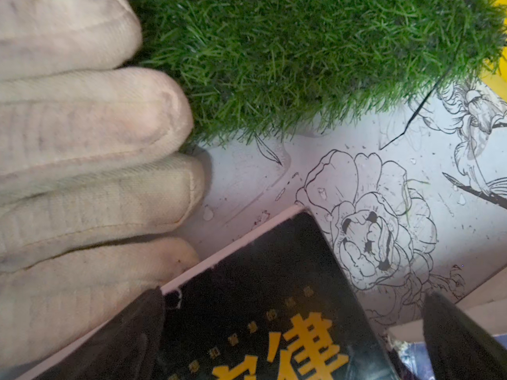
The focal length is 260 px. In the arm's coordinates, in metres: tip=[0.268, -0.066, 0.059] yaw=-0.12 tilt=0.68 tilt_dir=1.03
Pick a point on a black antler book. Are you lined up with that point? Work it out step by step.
Black antler book: pixel (256, 314)
Going straight down, the gripper lands at: (283, 300)
Offset right in the image ≈ -0.010 m
Offset up in the image ≈ -0.004 m
Image right, in the arm's axes = (cos(yaw), sin(yaw)) = (cos(-0.12), sin(-0.12)) = (0.993, -0.120)
Image up, in the arm's axes = (-sin(yaw), cos(yaw)) = (0.120, 0.993)
Move = offset right × image right + offset up × image up = -0.010 × (0.993, -0.120) + (-0.004) × (0.120, 0.993) = (-0.010, -0.003) m
New position = tip + move = (0.268, -0.066) + (-0.010, -0.003) = (0.258, -0.069) m
Distance to move = √((-0.010)² + (-0.003)²) = 0.010 m
Lined up (within 0.02 m)? 0.010 < 0.02, so yes
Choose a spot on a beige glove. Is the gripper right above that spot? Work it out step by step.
Beige glove: pixel (51, 130)
Going straight down, the gripper lands at: (283, 300)
Offset right in the image ≈ -0.084 m
Offset up in the image ≈ 0.059 m
Image right, in the arm's axes = (cos(yaw), sin(yaw)) = (cos(-0.12), sin(-0.12)) = (0.993, -0.120)
Image up, in the arm's axes = (-sin(yaw), cos(yaw)) = (0.120, 0.993)
Move = offset right × image right + offset up × image up = -0.084 × (0.993, -0.120) + 0.059 × (0.120, 0.993) = (-0.076, 0.069) m
New position = tip + move = (0.268, -0.066) + (-0.076, 0.069) = (0.192, 0.003) m
Distance to move = √((-0.076)² + 0.069²) = 0.103 m
Lined up (within 0.02 m)? 0.103 ≥ 0.02, so no
